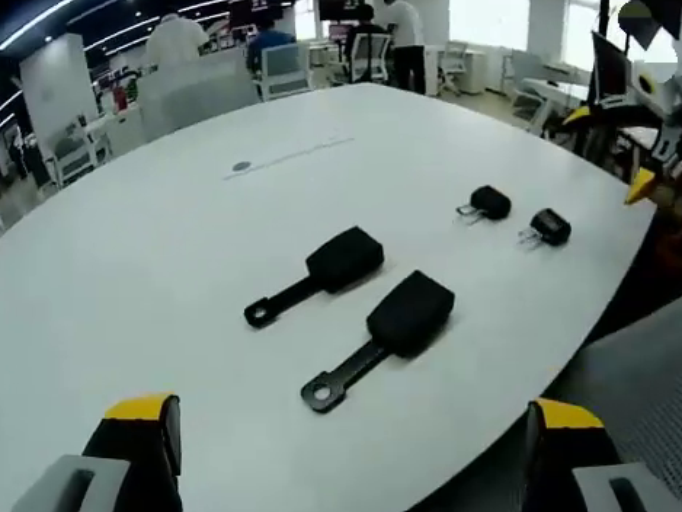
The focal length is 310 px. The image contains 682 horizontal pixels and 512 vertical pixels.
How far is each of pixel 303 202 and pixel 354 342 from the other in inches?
10.42

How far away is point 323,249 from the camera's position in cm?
33.7

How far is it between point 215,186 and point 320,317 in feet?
1.191

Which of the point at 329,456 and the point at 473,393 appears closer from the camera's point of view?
the point at 329,456

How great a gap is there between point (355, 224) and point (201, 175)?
36.2cm

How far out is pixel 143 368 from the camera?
248 millimetres

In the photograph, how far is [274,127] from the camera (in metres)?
0.814

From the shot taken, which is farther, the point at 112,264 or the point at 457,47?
the point at 457,47

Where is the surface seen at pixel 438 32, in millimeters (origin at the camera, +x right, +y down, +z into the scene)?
(1602, -3752, 3999)

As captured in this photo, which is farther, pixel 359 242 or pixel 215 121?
pixel 215 121

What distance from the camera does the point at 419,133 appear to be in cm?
77.7

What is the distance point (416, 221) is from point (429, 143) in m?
0.382

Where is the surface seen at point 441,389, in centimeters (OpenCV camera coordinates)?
(8.6, 11.6, 24.1)

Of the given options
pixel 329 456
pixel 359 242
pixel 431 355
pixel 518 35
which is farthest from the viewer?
pixel 518 35

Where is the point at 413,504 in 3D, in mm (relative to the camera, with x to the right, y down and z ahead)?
(51, 181, 166)

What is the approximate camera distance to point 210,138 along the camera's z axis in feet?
2.523

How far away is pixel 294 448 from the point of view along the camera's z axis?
0.204 m

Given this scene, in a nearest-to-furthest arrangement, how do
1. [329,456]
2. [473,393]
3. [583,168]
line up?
[329,456]
[473,393]
[583,168]

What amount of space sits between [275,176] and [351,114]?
0.508 m

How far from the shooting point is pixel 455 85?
13.412 ft

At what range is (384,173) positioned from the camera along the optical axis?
1.839 feet

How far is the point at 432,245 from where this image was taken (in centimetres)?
39.3

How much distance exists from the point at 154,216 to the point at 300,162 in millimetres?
304
